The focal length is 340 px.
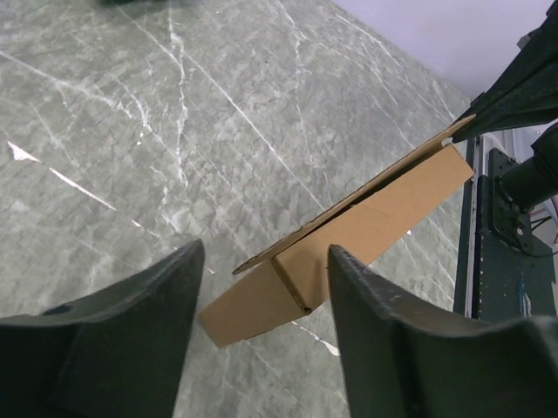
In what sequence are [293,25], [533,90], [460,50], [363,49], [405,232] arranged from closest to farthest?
1. [405,232]
2. [533,90]
3. [293,25]
4. [363,49]
5. [460,50]

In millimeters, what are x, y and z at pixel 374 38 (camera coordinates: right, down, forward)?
(181, -324, 635)

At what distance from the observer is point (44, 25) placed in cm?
34.3

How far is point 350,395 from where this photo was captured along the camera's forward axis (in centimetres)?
10.0

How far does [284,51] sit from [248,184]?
10.03 inches

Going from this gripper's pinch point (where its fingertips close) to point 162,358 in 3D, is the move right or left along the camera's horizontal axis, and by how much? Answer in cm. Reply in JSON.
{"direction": "left", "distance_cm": 2.8}

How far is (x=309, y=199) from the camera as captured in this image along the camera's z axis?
36.2cm

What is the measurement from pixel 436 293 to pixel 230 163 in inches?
10.19

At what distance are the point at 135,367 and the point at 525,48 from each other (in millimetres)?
285

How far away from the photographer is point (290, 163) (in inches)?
14.93

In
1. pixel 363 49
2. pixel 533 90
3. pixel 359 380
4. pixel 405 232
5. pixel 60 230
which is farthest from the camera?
pixel 363 49

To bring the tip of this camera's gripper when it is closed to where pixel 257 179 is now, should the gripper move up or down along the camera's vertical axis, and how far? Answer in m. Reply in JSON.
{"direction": "up", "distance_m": 0.050}

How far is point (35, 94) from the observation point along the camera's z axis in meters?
0.299

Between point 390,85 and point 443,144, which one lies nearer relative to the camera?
point 443,144

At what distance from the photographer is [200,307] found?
0.262 meters

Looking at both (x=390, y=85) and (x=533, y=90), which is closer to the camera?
(x=533, y=90)

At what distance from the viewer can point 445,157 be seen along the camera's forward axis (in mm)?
253

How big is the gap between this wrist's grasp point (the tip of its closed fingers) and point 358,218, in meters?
0.064

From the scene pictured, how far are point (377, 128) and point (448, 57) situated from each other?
0.329m

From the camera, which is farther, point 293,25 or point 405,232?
point 293,25

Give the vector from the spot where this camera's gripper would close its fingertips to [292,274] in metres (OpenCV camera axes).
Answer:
(0.013, 0.011, 0.005)

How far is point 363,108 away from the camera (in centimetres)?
49.3

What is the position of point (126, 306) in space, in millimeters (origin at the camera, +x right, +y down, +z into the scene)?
(-36, 22, 80)

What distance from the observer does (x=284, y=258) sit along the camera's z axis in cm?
15.7

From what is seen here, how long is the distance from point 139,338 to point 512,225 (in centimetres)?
53.2

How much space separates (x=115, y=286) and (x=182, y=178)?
9.00 inches

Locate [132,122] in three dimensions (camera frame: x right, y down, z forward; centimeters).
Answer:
(-13.9, -8.5, 32.5)
